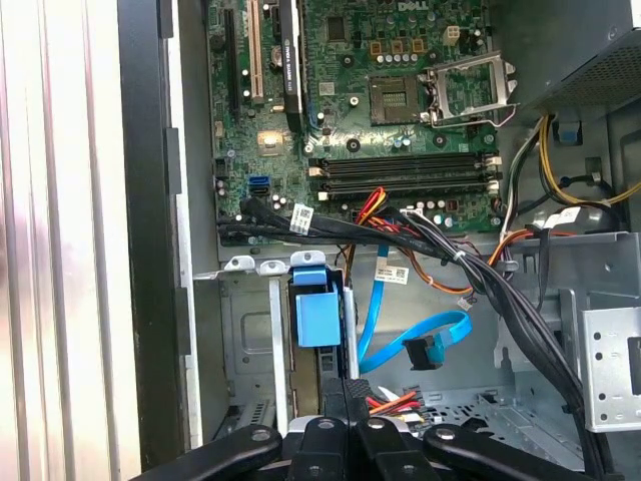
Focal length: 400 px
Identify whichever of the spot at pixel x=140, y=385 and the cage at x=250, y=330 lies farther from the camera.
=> The cage at x=250, y=330.
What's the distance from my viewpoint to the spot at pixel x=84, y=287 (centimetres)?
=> 35.3 cm.
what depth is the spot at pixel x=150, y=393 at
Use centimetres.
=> 17.9 cm.
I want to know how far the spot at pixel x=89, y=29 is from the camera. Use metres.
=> 0.359 m.
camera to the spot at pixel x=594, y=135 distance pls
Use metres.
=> 0.353 m.
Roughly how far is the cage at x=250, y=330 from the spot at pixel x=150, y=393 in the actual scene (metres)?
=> 0.172 m.
